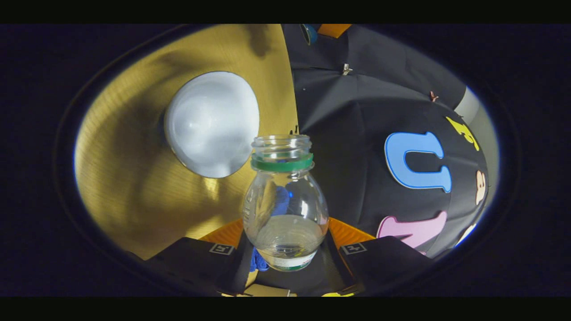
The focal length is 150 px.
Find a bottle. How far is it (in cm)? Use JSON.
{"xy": [284, 215], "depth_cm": 9.0}
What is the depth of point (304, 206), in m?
0.09
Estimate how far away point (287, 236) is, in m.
0.09
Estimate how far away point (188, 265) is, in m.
0.05
